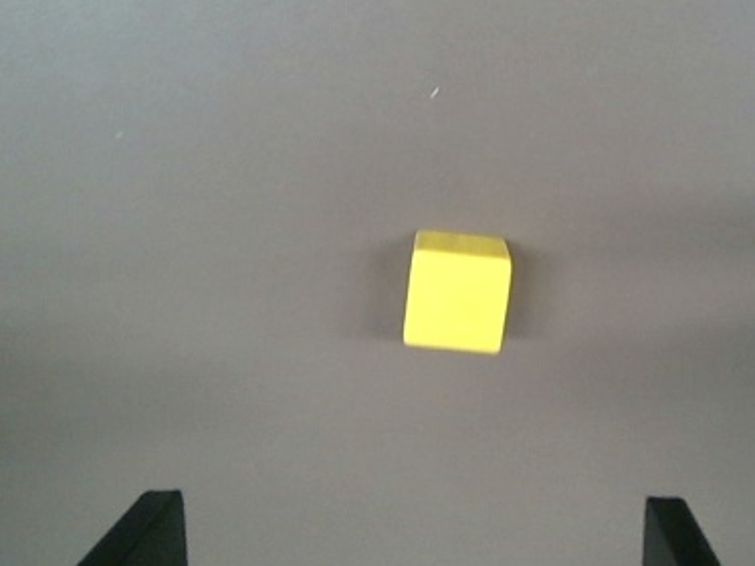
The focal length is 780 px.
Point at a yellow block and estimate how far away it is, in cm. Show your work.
Position in the image: (459, 290)
Endpoints: (452, 349), (466, 233)
Span in pixels = sqrt((466 - 452)^2 + (349 - 233)^2) = 117 px
Physical span ≈ 6.3 cm
Depth = focal length * physical span / span in pixels = 780 * 6.3 / 117 = 42.0 cm
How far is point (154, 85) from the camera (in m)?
0.42
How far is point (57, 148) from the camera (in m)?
0.42
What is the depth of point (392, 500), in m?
0.47
